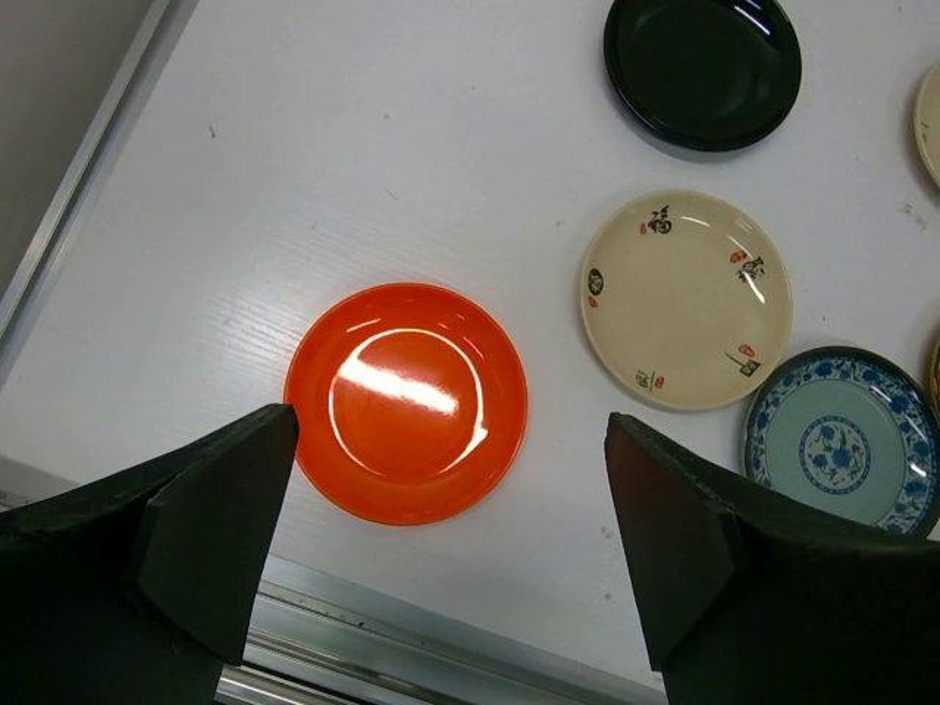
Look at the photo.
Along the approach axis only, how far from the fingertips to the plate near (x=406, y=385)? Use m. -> Around 0.139 meters.
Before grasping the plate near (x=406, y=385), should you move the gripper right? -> No.
